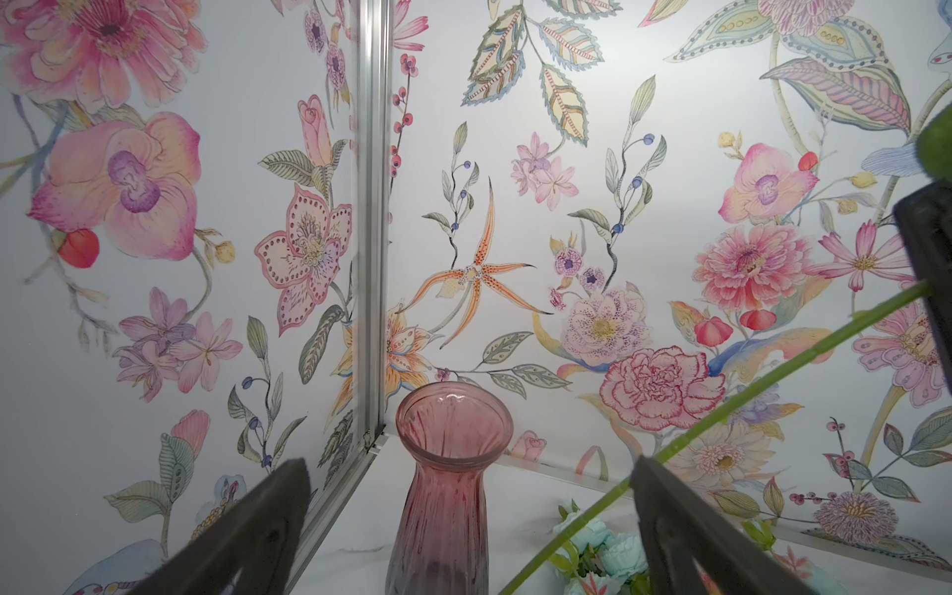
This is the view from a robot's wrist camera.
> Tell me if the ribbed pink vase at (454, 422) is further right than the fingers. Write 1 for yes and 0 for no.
0
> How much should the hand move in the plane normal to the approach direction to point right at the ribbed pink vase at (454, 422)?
left by 1.6 cm, then down by 16.0 cm
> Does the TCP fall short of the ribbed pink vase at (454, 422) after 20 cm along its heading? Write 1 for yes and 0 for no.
0
